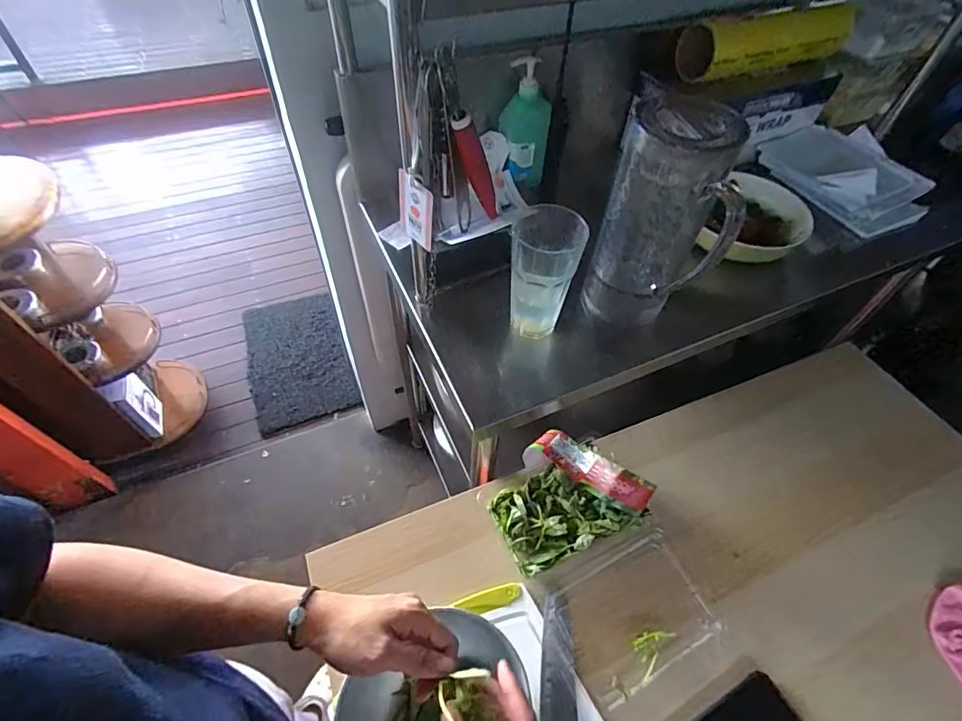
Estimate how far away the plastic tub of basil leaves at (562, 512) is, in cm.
62.5
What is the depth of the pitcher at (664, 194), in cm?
54.9
